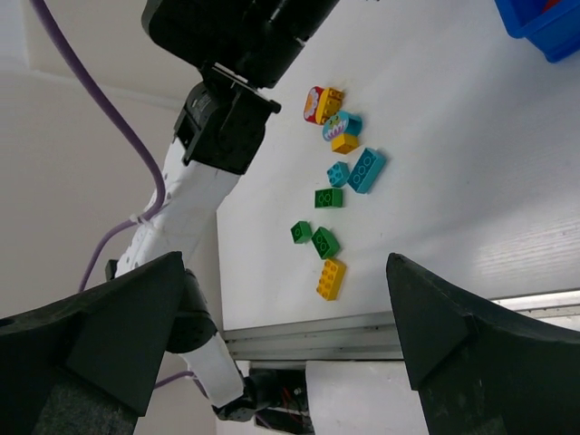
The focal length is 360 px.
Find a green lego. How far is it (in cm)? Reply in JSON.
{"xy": [324, 242], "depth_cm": 59.9}
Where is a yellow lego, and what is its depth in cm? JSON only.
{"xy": [333, 272], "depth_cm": 57.9}
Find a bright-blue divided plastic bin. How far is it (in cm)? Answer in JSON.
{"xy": [553, 31], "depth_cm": 31.4}
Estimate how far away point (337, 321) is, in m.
0.590
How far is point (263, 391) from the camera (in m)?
0.654
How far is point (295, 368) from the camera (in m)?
0.669
